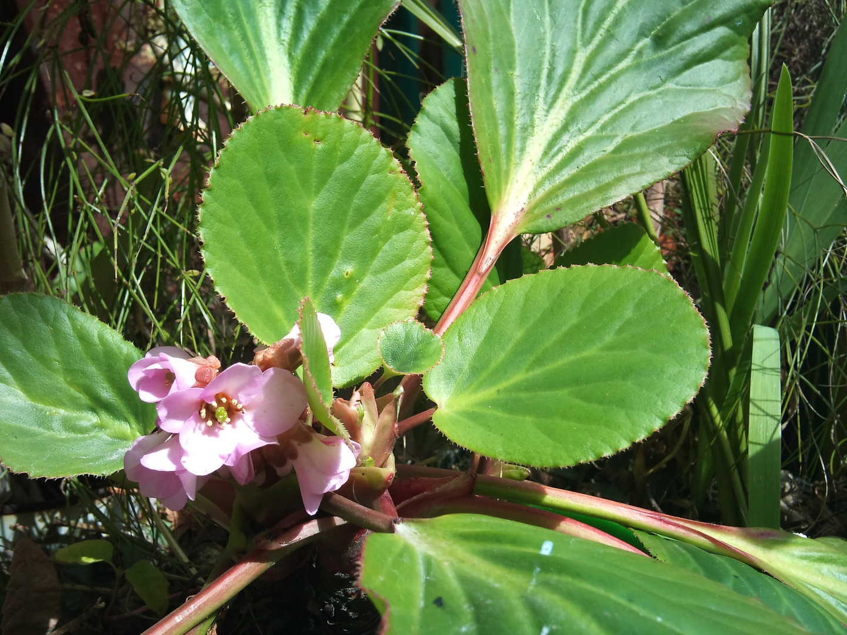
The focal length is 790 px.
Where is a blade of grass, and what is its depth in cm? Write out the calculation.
Position in the image: (767, 211)
Edges: (739, 344), (787, 69)
Size in the image = sqrt((787 - 739)^2 + (344 - 69)^2) = 279 px
Physical size: about 13.7 cm
Depth = focal length * physical size / size in the image = 790 * 13.7 / 279 = 38.8 cm
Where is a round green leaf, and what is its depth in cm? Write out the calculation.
Position in the image: (568, 364)
Edges: (434, 400), (706, 328)
Size in the image = sqrt((706 - 434)^2 + (400 - 328)^2) = 281 px
Physical size: about 10.8 cm
Depth = focal length * physical size / size in the image = 790 * 10.8 / 281 = 30.4 cm
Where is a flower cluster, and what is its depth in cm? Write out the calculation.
Position in the image: (229, 426)
Edges: (157, 419), (357, 453)
Size in the image = sqrt((357 - 157)^2 + (453 - 419)^2) = 203 px
Physical size: about 7.1 cm
Depth = focal length * physical size / size in the image = 790 * 7.1 / 203 = 27.6 cm
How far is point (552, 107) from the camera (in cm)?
38.5
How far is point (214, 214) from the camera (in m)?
0.312
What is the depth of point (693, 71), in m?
0.376
